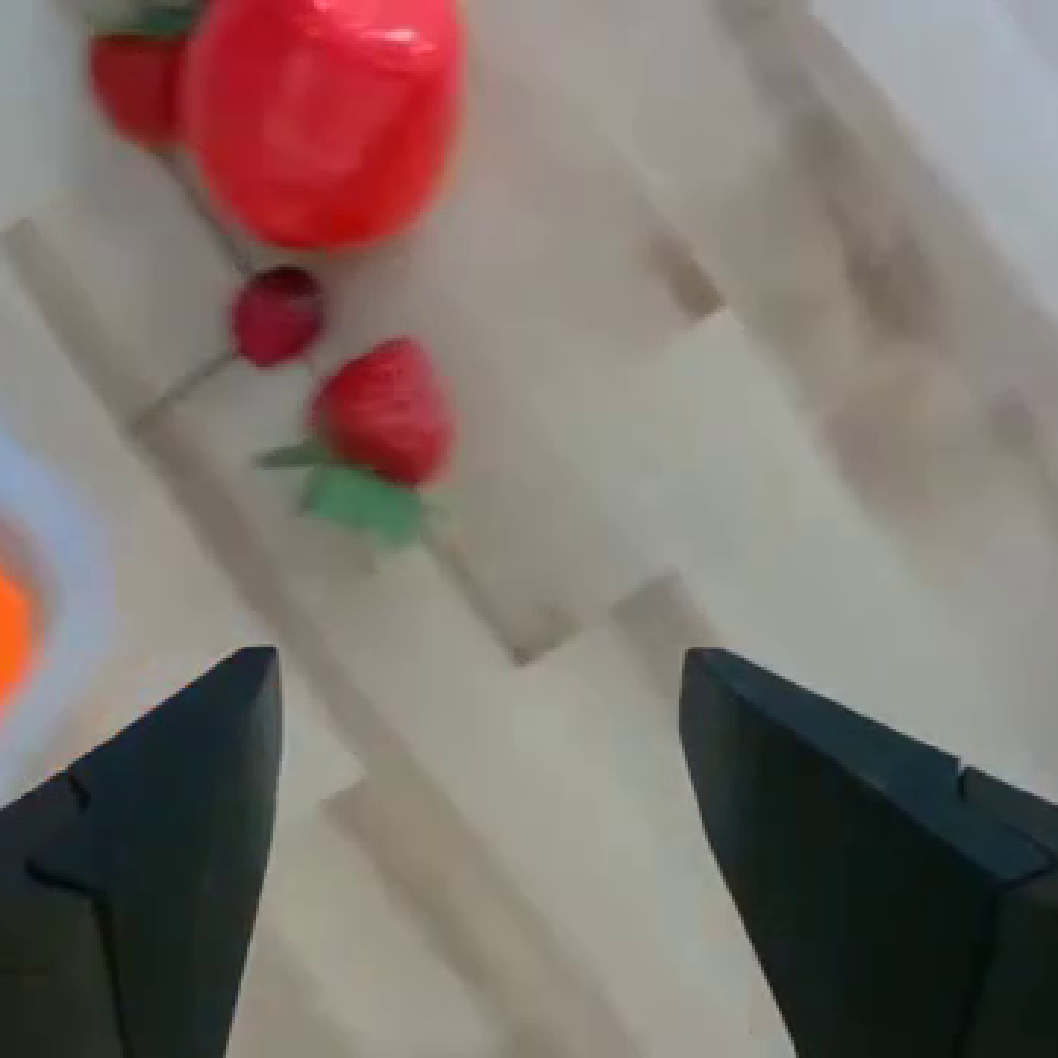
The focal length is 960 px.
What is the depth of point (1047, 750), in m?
0.227
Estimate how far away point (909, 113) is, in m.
0.215
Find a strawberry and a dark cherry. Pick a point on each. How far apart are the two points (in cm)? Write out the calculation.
Strawberry: at (383, 412), depth ≈ 19.7 cm
Dark cherry: at (274, 312), depth ≈ 20.6 cm
Offset across the image ≈ 3.3 cm
Depth offset = 20.6 - 19.7 = 0.9 cm
Total distance = √(offset across the image² + depth offset²) = √(3.3² + 0.9²) = 3.4 cm
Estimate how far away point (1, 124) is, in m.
0.221
